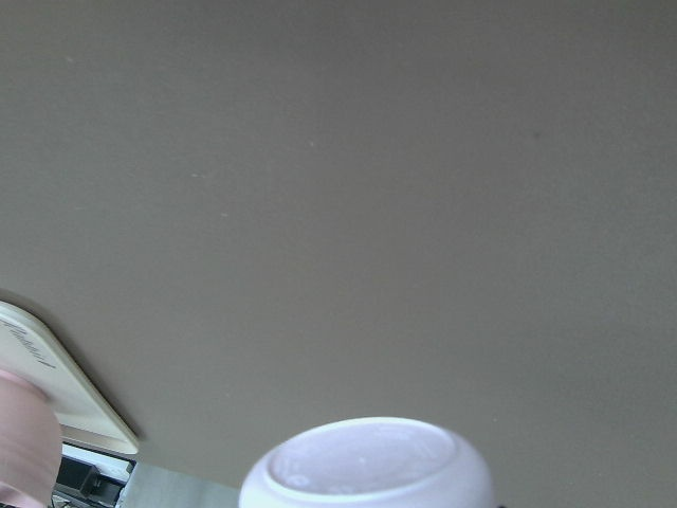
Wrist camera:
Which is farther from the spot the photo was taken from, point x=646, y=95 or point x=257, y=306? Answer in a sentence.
Point x=257, y=306 is more distant.
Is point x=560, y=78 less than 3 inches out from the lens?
No.
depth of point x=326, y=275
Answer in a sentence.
It's roughly 10.2 inches from the lens.
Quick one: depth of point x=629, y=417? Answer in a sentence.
Its depth is about 11.6 inches.
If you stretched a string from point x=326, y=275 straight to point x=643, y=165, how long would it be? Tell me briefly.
Somewhere around 5.9 inches.
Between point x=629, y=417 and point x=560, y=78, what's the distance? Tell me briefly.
9.2 inches
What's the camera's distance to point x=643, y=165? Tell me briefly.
Roughly 6.7 inches from the viewpoint.
